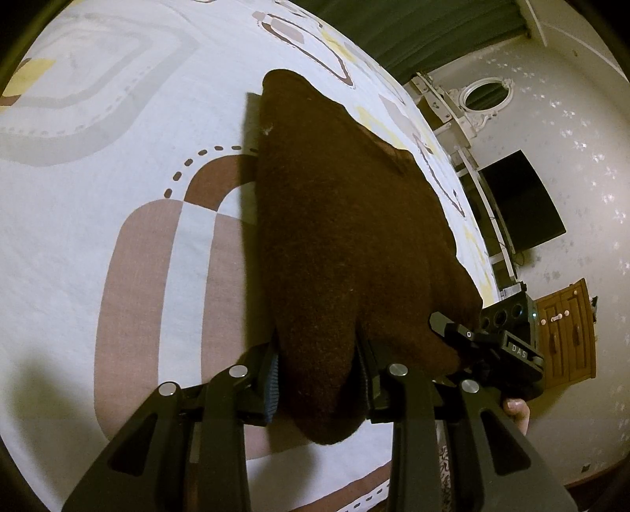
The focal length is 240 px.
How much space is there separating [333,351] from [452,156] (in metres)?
2.254

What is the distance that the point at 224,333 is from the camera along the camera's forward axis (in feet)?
0.328

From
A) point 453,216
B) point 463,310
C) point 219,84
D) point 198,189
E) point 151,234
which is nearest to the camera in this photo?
point 151,234

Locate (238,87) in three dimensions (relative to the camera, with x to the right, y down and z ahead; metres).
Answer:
(-0.069, -0.157, 0.165)

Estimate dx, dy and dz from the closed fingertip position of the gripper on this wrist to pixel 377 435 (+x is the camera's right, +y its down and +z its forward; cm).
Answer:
(4.3, 8.5, 0.4)

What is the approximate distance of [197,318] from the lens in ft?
0.307

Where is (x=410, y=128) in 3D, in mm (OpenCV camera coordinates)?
(277, -401, 592)

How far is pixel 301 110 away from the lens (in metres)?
0.152

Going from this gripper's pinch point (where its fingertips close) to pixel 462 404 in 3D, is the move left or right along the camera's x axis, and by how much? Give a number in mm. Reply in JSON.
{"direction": "right", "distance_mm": 46}

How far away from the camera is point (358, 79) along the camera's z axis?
455 millimetres

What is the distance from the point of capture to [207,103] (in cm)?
13.5

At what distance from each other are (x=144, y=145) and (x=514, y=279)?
1906 millimetres

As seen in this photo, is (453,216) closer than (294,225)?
No

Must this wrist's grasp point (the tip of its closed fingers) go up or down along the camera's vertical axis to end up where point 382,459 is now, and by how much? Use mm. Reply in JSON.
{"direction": "down", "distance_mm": 107}

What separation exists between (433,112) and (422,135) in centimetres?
164.8

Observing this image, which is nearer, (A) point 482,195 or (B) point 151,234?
(B) point 151,234

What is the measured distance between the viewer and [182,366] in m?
0.082

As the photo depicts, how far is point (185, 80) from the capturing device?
12.7cm

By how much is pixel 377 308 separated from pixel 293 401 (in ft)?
0.254

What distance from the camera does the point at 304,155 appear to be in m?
0.125

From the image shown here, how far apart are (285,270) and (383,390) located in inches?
2.41

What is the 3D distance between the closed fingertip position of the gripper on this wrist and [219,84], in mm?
205

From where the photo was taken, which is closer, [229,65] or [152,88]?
[152,88]

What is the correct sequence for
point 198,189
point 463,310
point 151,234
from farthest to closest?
1. point 463,310
2. point 198,189
3. point 151,234

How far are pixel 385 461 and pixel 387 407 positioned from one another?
0.405 ft

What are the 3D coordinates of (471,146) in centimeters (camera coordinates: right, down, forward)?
(148.0, -112.4, 174.9)

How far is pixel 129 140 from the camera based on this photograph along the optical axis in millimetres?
89
